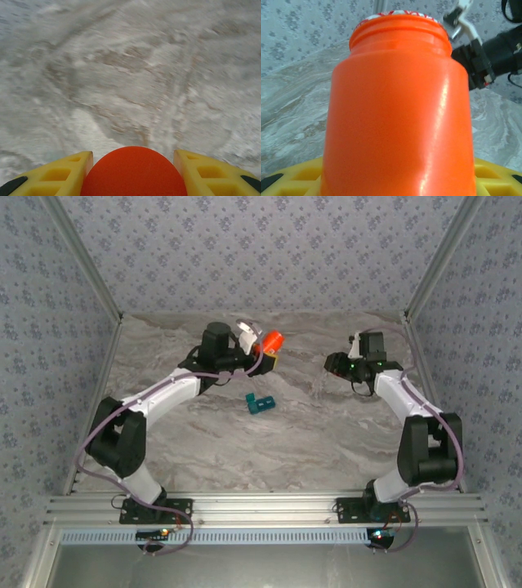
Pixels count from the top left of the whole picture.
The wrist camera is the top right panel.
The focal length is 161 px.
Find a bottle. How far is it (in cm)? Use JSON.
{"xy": [399, 114], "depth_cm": 4.8}
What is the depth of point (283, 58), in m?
0.435
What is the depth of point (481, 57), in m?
0.203
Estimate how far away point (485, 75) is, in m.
0.211
